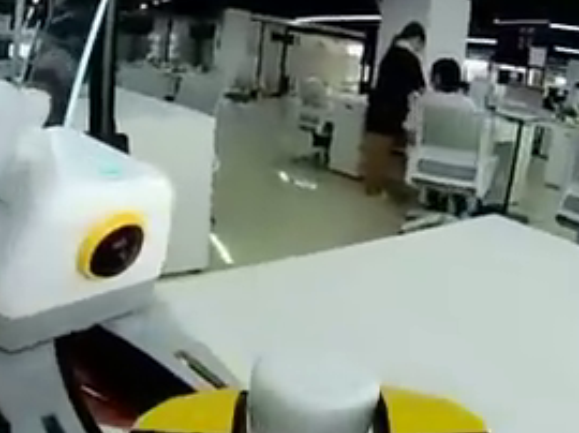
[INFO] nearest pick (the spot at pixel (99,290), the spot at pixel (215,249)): The spot at pixel (99,290)
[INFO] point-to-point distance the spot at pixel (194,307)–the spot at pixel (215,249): 2.022 metres
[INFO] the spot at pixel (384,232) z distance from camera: 2.966 metres
